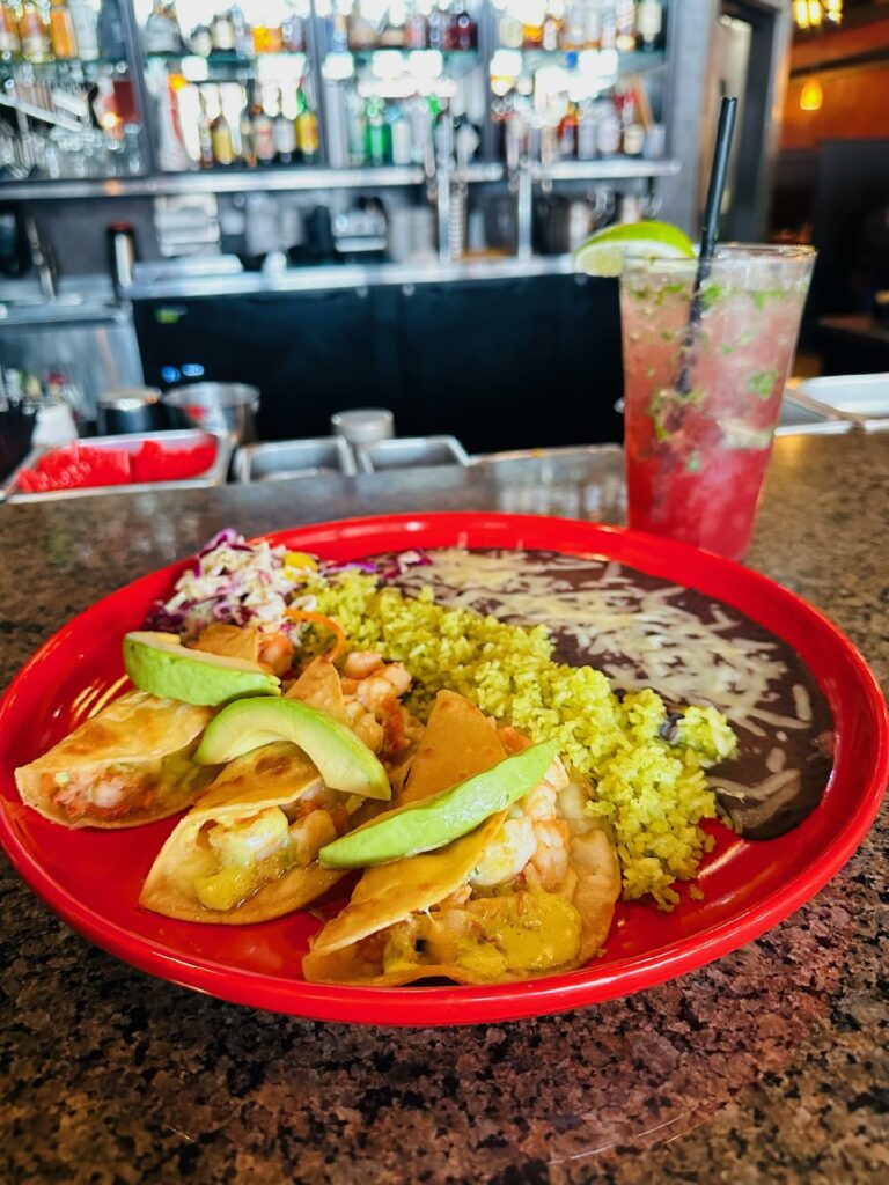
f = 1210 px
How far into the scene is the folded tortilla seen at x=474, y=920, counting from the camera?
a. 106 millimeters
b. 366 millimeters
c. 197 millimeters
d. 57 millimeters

b

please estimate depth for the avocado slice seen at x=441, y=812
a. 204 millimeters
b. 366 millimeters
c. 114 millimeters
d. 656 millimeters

b

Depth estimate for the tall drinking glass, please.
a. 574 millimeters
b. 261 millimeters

a

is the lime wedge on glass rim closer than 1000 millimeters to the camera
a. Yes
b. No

a

